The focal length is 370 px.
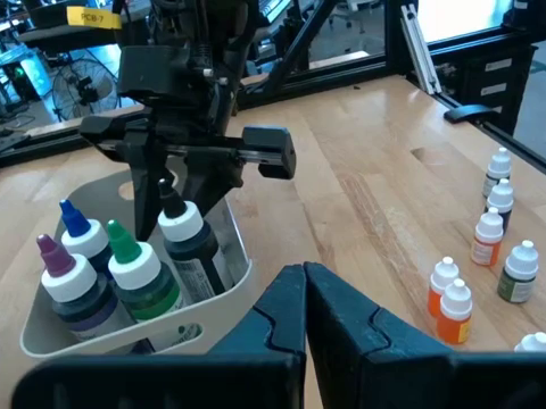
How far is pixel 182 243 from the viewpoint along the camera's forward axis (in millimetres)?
247

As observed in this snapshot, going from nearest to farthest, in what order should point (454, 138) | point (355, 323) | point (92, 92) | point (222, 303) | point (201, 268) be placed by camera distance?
point (355, 323), point (222, 303), point (201, 268), point (454, 138), point (92, 92)

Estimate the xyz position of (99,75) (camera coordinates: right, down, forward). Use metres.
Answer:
(-1.511, -1.122, 3.169)

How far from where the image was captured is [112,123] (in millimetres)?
313

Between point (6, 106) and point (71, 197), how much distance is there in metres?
4.646

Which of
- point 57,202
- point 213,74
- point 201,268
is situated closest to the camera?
point 201,268

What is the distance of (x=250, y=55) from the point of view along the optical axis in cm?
84.5

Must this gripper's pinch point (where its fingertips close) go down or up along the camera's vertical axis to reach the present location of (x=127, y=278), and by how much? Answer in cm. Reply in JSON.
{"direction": "down", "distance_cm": 2.4}

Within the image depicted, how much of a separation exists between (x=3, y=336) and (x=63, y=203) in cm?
17.9

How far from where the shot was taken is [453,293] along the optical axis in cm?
22.4

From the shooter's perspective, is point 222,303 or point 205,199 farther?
point 205,199

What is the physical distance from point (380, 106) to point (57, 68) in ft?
12.457

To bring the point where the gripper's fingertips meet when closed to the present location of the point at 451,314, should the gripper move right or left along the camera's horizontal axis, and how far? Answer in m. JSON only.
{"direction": "right", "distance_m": 0.102}

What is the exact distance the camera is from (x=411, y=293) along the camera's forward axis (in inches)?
11.08

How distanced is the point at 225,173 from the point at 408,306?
6.81 inches

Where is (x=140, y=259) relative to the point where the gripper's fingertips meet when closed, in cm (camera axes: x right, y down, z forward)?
(-8.7, 1.3, 10.9)

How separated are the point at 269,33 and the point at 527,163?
605 mm

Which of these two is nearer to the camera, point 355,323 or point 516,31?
point 355,323

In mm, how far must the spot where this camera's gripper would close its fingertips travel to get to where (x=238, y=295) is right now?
117

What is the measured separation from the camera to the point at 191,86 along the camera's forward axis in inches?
10.40

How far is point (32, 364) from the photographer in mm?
291

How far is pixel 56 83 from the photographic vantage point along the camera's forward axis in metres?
3.249

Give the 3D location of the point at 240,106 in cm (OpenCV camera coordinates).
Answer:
(-5.7, -17.2, 64.8)

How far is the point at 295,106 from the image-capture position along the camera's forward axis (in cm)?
62.1

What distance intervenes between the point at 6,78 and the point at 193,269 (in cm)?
490.4

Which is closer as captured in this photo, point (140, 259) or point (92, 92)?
point (140, 259)

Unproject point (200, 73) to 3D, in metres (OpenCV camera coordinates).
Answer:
(-0.052, -0.094, 0.263)
